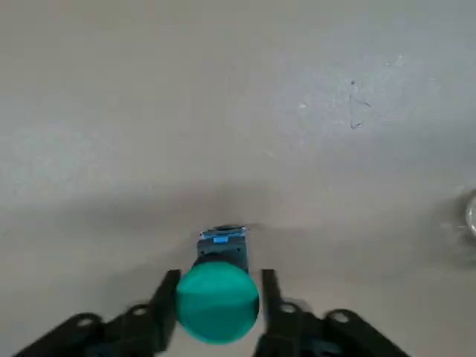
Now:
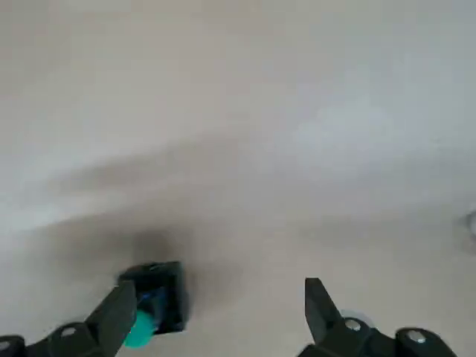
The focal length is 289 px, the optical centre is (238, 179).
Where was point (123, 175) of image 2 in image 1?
out of view
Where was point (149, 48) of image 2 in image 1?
out of view
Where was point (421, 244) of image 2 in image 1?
[373, 247]
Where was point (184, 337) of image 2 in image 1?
out of view
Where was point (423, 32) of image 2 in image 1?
out of view
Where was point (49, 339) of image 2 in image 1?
on the gripper
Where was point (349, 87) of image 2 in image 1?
out of view
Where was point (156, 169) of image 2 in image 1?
out of view
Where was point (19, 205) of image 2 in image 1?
out of view
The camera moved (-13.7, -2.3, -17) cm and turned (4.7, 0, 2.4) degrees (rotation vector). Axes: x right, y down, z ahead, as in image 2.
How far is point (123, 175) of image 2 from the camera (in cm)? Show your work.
Same point in image 1: out of view, so can't triangulate
Depth by eye ≈ 37.5 cm
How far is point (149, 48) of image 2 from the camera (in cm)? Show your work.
Same point in image 1: out of view, so can't triangulate
Depth by eye ≈ 37.4 cm
